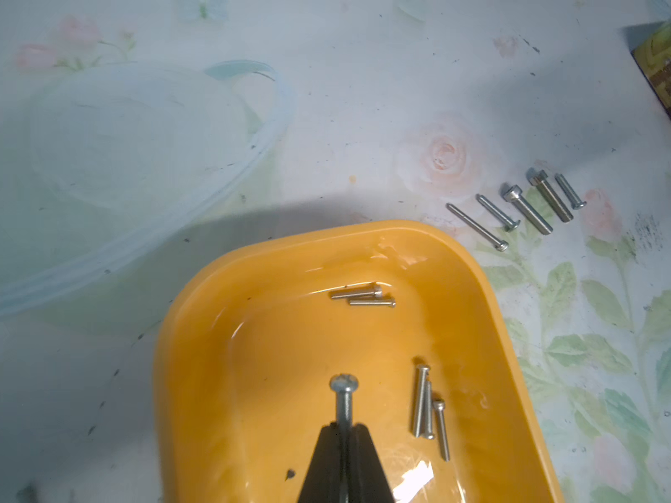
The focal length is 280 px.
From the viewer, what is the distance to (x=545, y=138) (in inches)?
10.49

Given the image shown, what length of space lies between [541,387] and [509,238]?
0.359 ft

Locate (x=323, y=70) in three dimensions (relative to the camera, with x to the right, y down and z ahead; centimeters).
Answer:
(-1.0, -14.3, 25.0)

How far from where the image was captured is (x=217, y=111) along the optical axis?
224 mm

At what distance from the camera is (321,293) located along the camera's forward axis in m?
0.194

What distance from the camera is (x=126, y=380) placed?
166mm

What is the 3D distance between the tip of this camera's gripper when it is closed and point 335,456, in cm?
1.9

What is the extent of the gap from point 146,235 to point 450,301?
0.658 feet

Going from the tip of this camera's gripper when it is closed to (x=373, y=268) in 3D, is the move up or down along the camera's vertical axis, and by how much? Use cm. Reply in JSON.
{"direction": "up", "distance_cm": 4.5}

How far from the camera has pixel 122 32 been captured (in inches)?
9.14

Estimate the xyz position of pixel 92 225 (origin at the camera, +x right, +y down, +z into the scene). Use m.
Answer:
(-0.157, -0.015, 0.188)

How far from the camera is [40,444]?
15.2cm

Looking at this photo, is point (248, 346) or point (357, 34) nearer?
point (248, 346)

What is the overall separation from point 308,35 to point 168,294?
0.231m

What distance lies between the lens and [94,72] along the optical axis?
21.9 cm

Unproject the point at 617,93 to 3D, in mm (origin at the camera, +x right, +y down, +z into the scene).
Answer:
(297, -155, 298)

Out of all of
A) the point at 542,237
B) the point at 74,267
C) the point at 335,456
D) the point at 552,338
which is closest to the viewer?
the point at 335,456

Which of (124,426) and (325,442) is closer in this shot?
(325,442)

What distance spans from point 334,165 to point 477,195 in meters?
0.123

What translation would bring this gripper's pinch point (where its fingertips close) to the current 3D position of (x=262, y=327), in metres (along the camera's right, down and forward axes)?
(-0.050, -0.009, 0.091)

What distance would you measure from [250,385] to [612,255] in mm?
313

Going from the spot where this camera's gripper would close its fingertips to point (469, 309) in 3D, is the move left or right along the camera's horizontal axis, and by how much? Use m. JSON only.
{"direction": "right", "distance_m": 0.072}

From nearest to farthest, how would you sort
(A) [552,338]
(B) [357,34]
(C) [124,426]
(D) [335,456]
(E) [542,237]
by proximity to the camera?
1. (D) [335,456]
2. (C) [124,426]
3. (A) [552,338]
4. (E) [542,237]
5. (B) [357,34]

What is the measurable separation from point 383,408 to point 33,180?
26.7 cm

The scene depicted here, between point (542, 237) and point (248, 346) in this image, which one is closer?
point (248, 346)

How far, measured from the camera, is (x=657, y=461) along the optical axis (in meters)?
0.197

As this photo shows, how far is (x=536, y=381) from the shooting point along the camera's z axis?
0.200m
